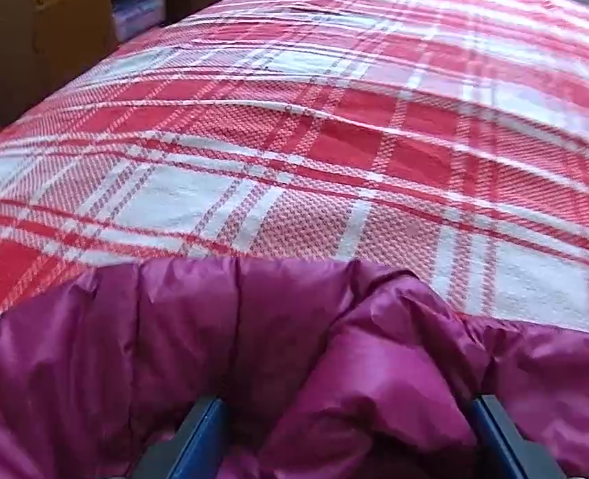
- depth of the point at (454, 385)
- 99 millimetres
- Quick one: the point located at (65, 1) nearer the lens than the point at (555, 49)? Answer yes or no.
- no
- Is the point at (44, 18) set back farther from the camera than the point at (176, 377)? Answer yes or no.
- yes
- Along the viewing direction, how far away is the bed located at (410, 126)?
- 217 millimetres
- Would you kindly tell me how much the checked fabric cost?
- I can't tell from the photo.
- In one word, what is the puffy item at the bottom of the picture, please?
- Jacket
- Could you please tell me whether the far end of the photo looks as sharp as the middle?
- No, the far end looks blurrier than the middle.
